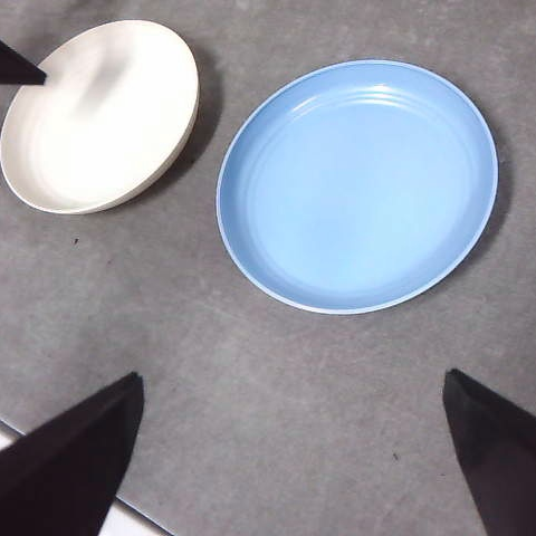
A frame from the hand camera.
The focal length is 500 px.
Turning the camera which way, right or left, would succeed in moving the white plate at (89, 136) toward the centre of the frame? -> Left
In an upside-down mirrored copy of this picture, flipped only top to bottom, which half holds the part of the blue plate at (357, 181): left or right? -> Right
